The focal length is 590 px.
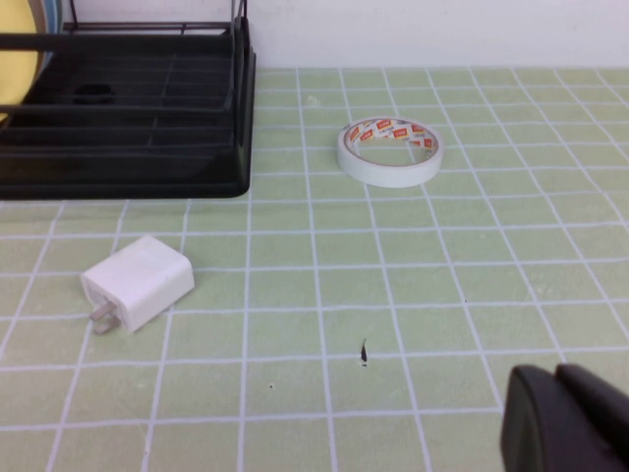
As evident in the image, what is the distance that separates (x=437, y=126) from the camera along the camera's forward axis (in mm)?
581

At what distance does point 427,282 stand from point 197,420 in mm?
183

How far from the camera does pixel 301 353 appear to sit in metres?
0.367

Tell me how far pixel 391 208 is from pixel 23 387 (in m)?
0.288

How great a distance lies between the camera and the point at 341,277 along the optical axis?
0.418 meters

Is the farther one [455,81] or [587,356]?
[455,81]

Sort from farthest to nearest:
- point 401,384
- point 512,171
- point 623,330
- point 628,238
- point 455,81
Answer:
point 455,81 → point 512,171 → point 628,238 → point 623,330 → point 401,384

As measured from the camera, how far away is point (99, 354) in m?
0.359

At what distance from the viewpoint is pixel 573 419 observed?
0.093 metres

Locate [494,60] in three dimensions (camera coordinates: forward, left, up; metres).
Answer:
(0.694, -0.210, 0.218)

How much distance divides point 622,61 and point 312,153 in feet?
1.388

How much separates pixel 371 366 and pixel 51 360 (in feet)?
0.624

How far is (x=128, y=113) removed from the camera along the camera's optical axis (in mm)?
470

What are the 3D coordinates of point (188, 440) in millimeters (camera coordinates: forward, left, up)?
(321, 67, -102)

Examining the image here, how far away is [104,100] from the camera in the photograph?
565 millimetres

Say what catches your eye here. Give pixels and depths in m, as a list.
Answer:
- rack [129, 167]: 0.460 m

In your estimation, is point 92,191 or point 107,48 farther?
point 92,191

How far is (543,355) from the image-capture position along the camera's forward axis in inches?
14.75
